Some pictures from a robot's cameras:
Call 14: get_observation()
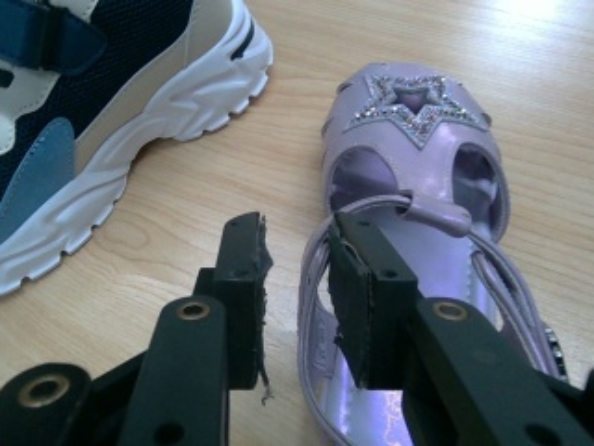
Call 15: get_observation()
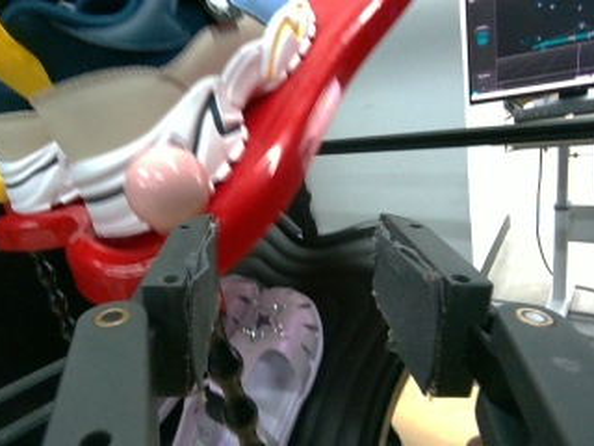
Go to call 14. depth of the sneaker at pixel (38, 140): 146 mm
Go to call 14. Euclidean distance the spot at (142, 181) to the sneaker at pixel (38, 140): 57 mm
